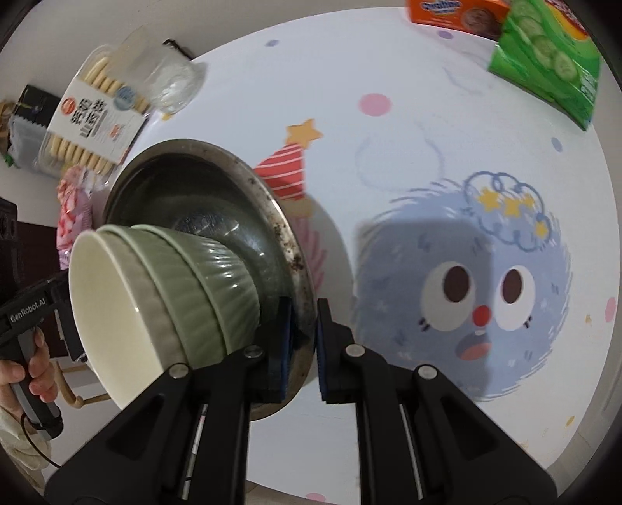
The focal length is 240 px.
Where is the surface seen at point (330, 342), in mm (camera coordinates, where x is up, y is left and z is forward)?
(-37, -11, 84)

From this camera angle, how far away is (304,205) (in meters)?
0.170

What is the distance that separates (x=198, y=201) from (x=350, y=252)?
0.107 meters

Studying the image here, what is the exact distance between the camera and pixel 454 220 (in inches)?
5.20

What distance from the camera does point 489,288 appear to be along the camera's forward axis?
0.119 meters

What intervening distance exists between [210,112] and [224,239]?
0.545ft

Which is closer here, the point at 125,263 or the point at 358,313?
the point at 125,263

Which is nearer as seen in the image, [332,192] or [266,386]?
[266,386]

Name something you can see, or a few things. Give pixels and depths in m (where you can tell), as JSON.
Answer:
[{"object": "basin", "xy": [233, 187]}, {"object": "bowls", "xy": [187, 280]}, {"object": "striped party hat", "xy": [284, 171], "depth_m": 0.178}]

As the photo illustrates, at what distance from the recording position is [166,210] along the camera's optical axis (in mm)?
154

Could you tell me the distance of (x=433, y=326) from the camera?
0.428ft

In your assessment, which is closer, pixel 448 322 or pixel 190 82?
pixel 448 322

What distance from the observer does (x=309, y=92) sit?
0.179 meters

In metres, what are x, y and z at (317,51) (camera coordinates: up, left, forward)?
(0.193, -0.016, 0.182)

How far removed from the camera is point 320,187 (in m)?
0.167

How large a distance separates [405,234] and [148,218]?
184 mm

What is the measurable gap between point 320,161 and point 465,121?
0.121m

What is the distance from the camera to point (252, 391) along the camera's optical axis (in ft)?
0.209
